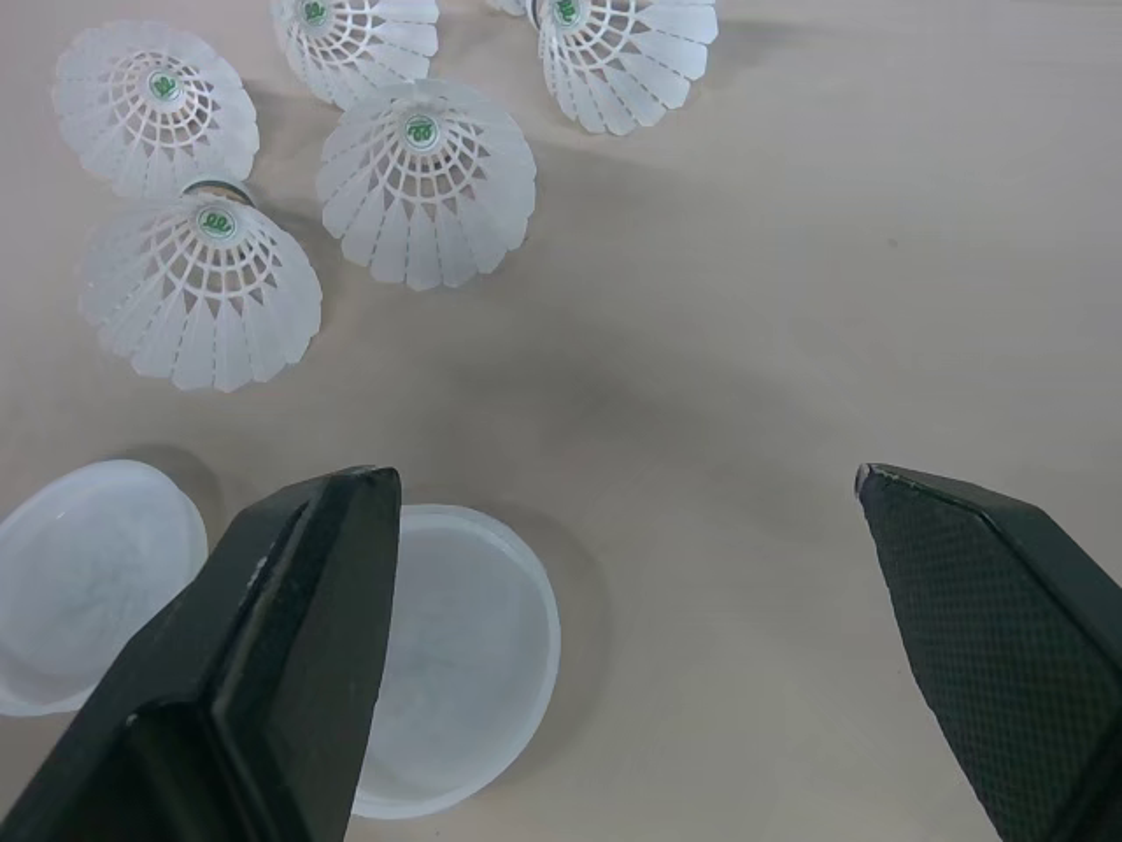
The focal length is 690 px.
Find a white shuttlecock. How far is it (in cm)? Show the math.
Position in the image: (426, 176)
Edges: (318, 185), (533, 185)
Size in the image = 533 - 318 = 215 px
Actual size ~ 7.4 cm
Depth = focal length * actual size / size in the image = 690 * 7.4 / 215 = 23.7 cm
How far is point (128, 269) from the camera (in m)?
0.22
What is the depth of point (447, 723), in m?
0.15
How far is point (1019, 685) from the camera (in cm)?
6.6
